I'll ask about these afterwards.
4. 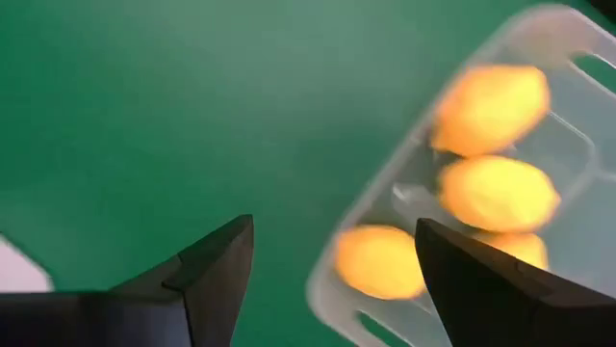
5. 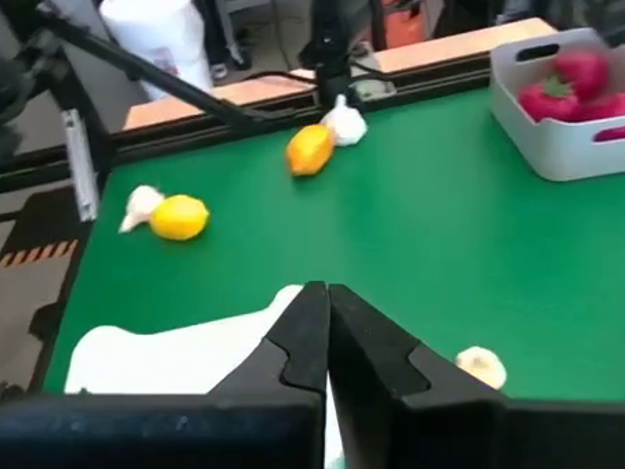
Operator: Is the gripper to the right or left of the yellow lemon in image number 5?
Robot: right
